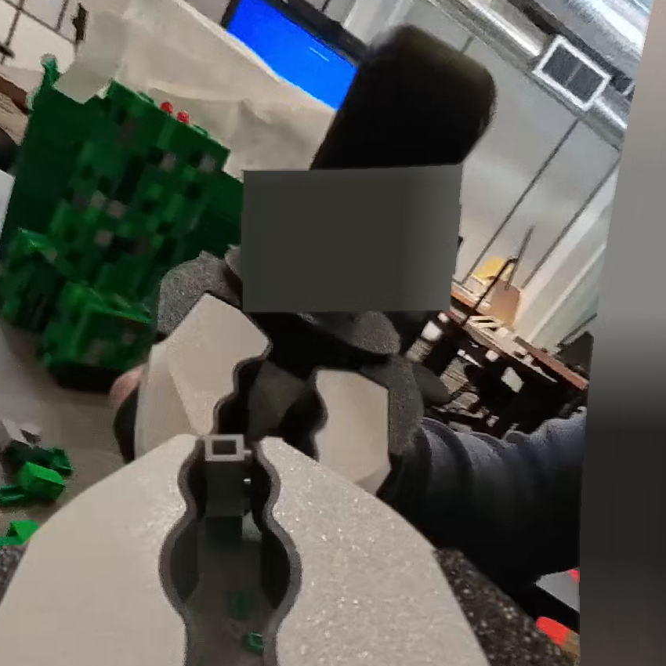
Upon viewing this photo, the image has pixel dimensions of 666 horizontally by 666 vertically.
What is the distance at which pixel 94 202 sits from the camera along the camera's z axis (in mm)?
340

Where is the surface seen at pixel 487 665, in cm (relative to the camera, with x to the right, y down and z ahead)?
(1.9, 4.0, 7.3)

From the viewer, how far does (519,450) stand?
42.2 cm

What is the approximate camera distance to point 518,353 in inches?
135.92

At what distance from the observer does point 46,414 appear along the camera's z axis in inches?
11.76

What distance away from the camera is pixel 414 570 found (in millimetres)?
88

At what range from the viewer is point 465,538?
1.267ft

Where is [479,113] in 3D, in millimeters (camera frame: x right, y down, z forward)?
(41, -61, 220)

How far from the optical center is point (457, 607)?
8.3 centimetres

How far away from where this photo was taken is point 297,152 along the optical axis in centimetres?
60.8

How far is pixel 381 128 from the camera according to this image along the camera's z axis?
0.748ft
